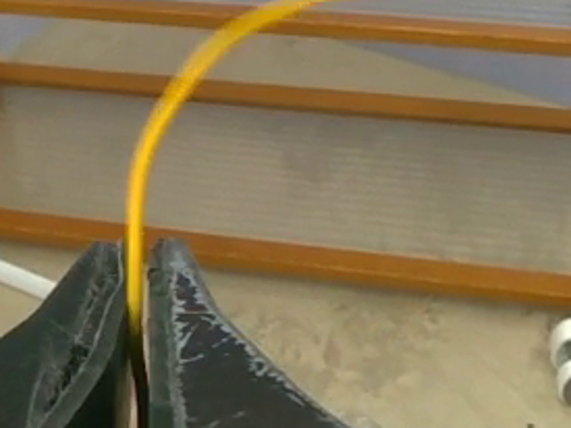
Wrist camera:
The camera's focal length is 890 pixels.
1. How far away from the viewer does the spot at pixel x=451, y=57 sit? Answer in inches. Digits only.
28.7
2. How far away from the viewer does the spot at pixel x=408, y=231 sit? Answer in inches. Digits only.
22.9
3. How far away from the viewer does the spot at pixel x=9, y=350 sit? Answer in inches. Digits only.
3.7
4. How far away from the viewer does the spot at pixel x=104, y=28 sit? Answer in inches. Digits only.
30.4
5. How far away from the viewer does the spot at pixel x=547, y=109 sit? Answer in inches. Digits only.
26.1
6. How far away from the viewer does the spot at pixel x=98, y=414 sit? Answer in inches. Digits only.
3.3
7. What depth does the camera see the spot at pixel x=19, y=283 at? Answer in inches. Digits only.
21.0
